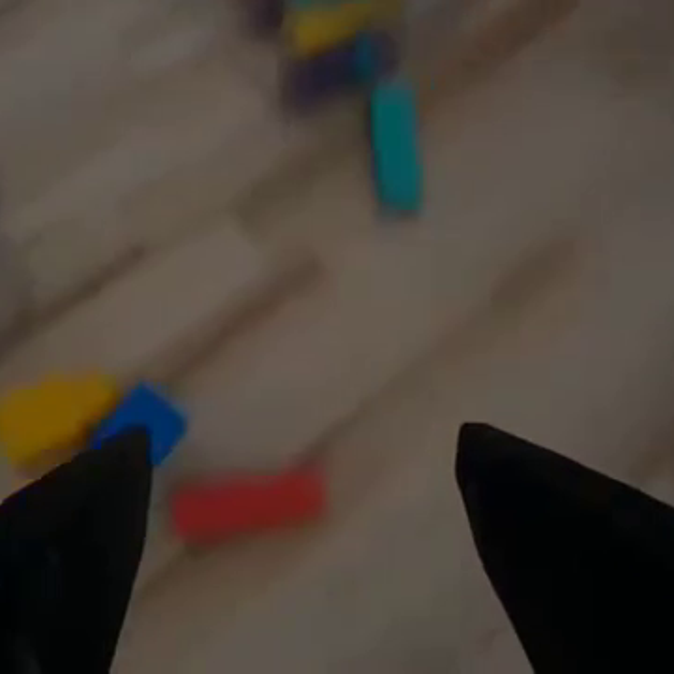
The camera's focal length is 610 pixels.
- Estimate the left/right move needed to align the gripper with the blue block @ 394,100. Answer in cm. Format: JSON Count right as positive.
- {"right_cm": 7.3}
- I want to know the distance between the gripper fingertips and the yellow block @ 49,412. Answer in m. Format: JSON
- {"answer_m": 0.209}
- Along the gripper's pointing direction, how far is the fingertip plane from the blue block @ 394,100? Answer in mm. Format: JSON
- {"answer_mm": 298}
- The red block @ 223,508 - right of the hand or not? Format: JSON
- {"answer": false}
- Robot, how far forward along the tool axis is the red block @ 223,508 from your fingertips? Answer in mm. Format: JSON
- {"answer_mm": 160}
